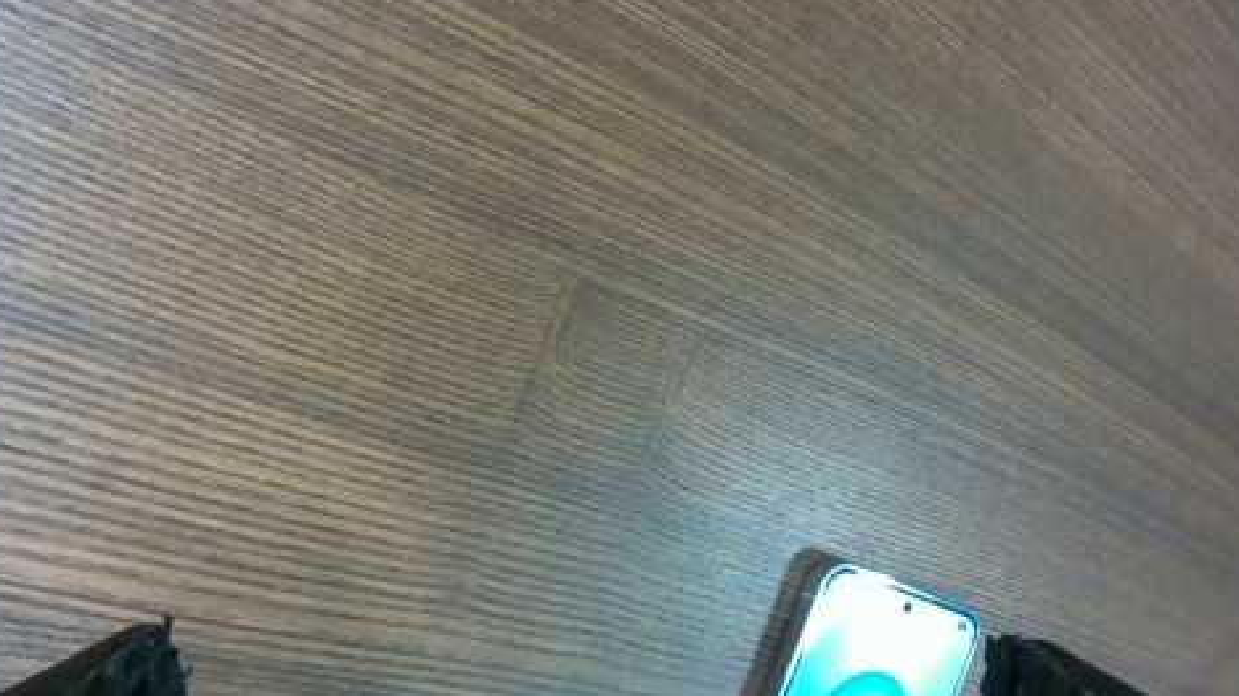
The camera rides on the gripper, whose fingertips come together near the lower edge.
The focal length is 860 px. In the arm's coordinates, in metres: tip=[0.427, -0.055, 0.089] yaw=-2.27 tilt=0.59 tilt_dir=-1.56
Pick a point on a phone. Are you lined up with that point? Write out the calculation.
Phone: at (867, 681)
Going straight down, the gripper lands at: (379, 492)
Gap right in the picture ≈ 0.140 m
Gap up in the picture ≈ -0.068 m
Picture right, in the arm's axes = (cos(yaw), sin(yaw)) = (cos(-2.27), sin(-2.27)) = (-0.644, -0.765)
Picture up, in the arm's axes = (-sin(yaw), cos(yaw)) = (0.765, -0.644)
Move = gap right × picture right + gap up × picture up = 0.140 × (-0.644, -0.765) + (-0.068) × (0.765, -0.644) = (-0.142, -0.063) m
New position = tip + move = (0.427, -0.055) + (-0.142, -0.063) = (0.285, -0.118) m
Distance to move = √((-0.142)² + (-0.063)²) = 0.155 m
Lined up (within 0.02 m)? 0.155 ≥ 0.02, so no
